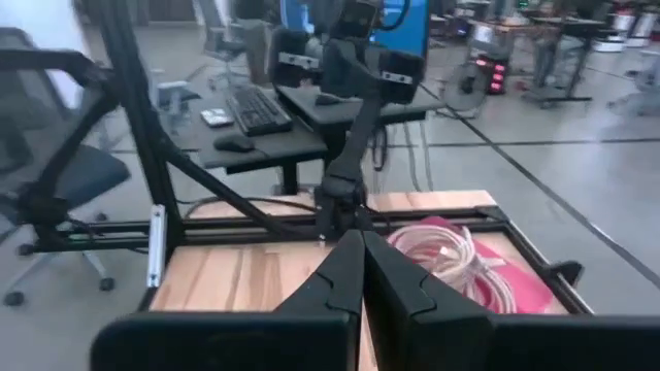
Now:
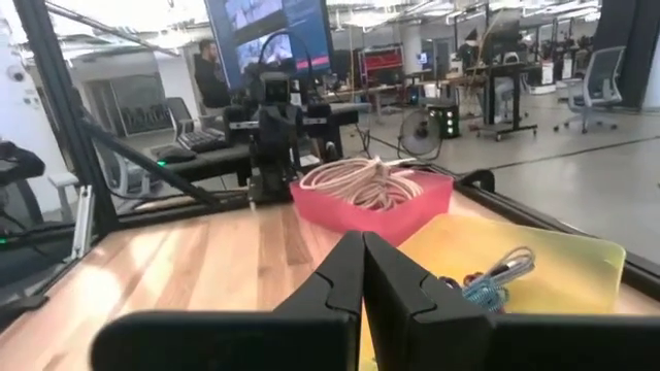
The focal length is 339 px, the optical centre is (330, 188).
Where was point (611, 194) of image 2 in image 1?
[648, 198]
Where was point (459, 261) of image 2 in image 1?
out of view
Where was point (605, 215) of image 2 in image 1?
[635, 223]
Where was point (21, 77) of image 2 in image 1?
out of view
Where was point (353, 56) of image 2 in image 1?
out of view
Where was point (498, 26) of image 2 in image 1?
out of view
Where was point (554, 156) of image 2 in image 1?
[599, 139]
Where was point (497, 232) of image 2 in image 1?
out of view
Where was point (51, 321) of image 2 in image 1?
out of view
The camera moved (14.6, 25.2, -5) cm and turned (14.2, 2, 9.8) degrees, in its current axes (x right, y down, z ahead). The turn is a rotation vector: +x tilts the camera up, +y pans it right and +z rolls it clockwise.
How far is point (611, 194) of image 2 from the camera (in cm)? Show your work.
Match in image 1: (648, 198)
Lens distortion: small
Without the rotation = (648, 198) rotated by (-14.2, -2, -9.8) degrees = (636, 229)
Disparity in y = 229 - 194 = 35 px
Pixels from centre = 229 - 188 = 41 px
Depth = (focal length * move down - pixels from centre * move ahead) / disparity = (339 * 25.2 - 41 * (-5)) / 35 = (8542.8 - (-205)) / 35 = 8747.8 / 35 = 249.9 cm
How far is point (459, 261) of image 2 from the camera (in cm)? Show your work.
Match in image 1: out of view, so can't triangulate
Depth ≈ 42.0 cm
